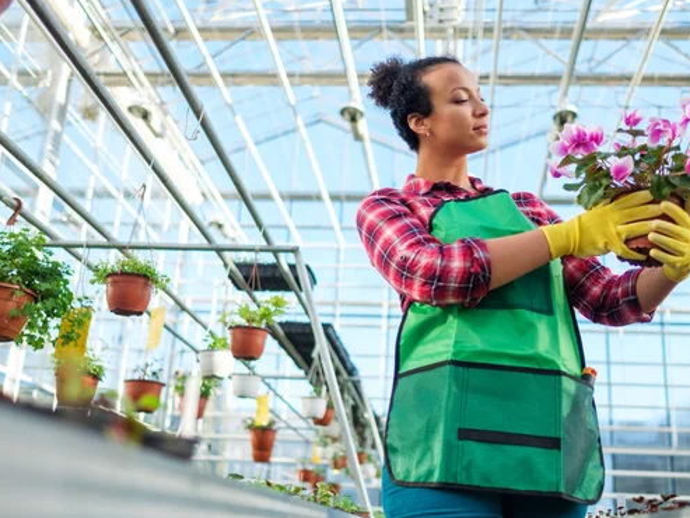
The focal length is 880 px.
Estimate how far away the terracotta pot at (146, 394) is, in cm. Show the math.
Endpoints: (124, 385), (164, 385)
Physical size ≈ 33.9 cm
Apparent size = 164 - 124 = 40 px
Depth = focal length · physical size / apparent size = 880 · 33.9 / 40 = 745.8 cm
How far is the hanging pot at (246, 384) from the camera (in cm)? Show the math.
Endpoints: (231, 382), (261, 382)
Physical size ≈ 27.5 cm
Apparent size = 261 - 231 = 30 px
Depth = focal length · physical size / apparent size = 880 · 27.5 / 30 = 806.7 cm
